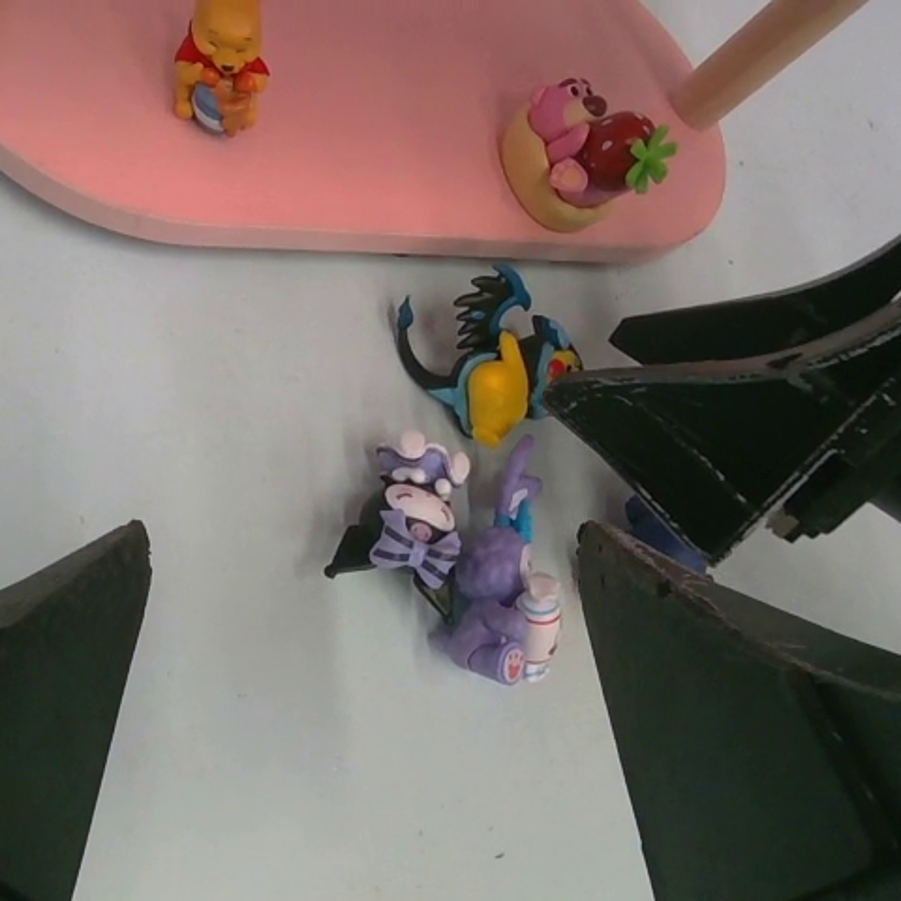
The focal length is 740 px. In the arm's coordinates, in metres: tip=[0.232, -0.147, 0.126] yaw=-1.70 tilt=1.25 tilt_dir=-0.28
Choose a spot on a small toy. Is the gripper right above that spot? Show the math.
Small toy: at (222, 74)
Going straight down, the gripper lands at: (220, 612)
Offset right in the picture ≈ -0.025 m
Offset up in the picture ≈ 0.172 m
Picture right, in the arm's axes = (cos(yaw), sin(yaw)) = (cos(-1.70), sin(-1.70)) = (-0.129, -0.992)
Picture up, in the arm's axes = (-sin(yaw), cos(yaw)) = (0.992, -0.129)
Move = offset right · picture right + offset up · picture up = -0.025 · (-0.129, -0.992) + 0.172 · (0.992, -0.129) = (0.174, 0.003) m
Goal = tip + move = (0.232, -0.147) + (0.174, 0.003) = (0.406, -0.144) m
Distance to move = √(0.174² + 0.003²) = 0.174 m
Lined up (within 0.02 m)? 0.174 ≥ 0.02, so no
